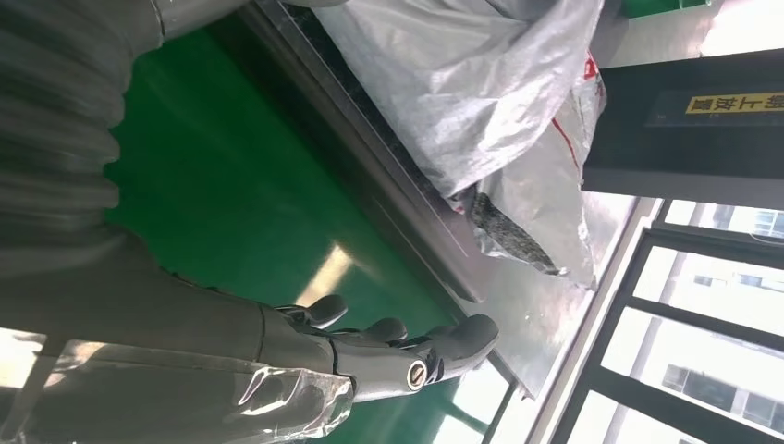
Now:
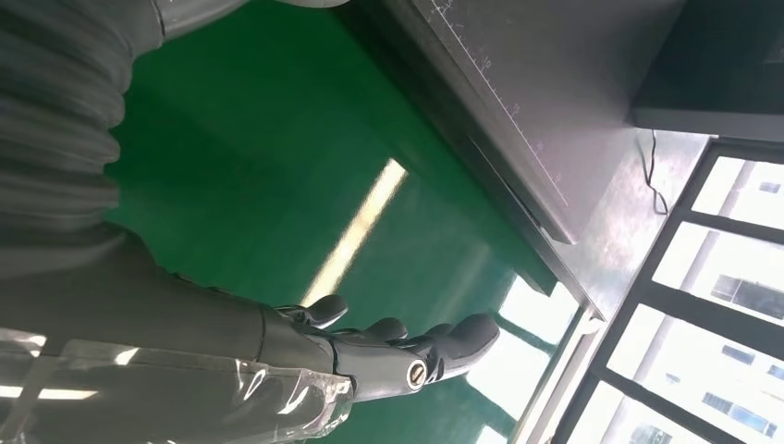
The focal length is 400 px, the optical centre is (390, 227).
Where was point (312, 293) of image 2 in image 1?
hidden
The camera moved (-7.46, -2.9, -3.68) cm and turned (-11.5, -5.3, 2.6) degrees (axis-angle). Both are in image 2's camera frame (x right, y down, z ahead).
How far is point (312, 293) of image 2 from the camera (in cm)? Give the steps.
In image 1: hidden, so can't triangulate
Depth ≈ 34.9 cm
